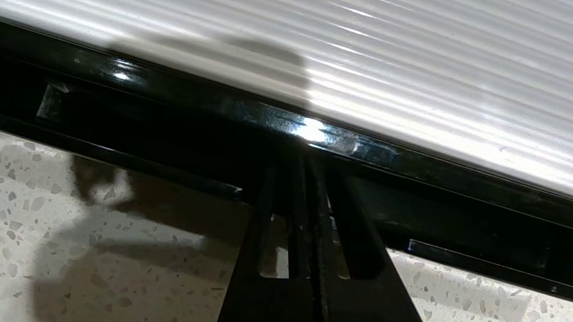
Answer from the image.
The 3D distance between the point at (x=6, y=259) and the ribbed white top panel at pixel (x=371, y=29) comes to 5.7 inches.
In camera coordinates, the ribbed white top panel at pixel (x=371, y=29) has a depth of 4.0 inches.
The z-distance from the camera to the point at (x=42, y=311) is 5.7 inches.
Checking the point at (x=81, y=271) against the point at (x=509, y=60), the one with less depth is the point at (x=509, y=60).
